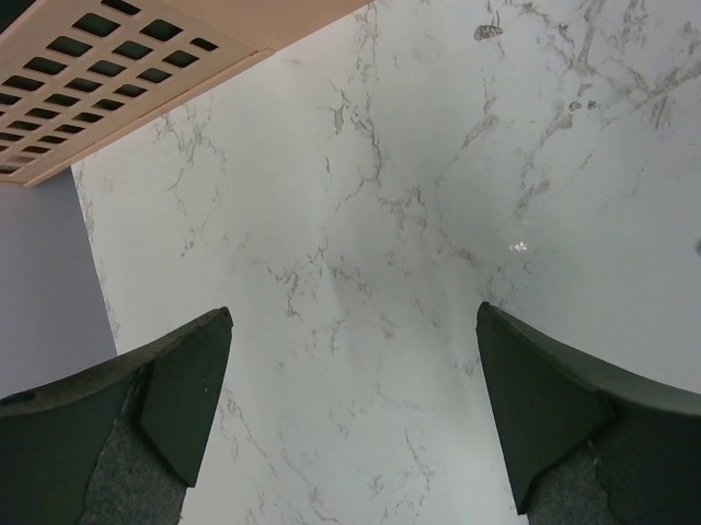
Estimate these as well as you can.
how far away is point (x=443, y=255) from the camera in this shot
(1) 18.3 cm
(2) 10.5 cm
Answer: 1
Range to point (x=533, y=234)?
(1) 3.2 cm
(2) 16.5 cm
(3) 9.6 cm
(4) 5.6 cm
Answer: 2
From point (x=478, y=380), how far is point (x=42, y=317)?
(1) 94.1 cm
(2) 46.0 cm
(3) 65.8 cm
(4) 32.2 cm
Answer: 4
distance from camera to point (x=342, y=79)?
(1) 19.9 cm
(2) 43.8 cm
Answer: 1
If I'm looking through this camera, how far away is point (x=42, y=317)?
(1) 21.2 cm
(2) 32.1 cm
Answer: 2
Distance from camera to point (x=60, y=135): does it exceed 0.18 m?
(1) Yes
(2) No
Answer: 1
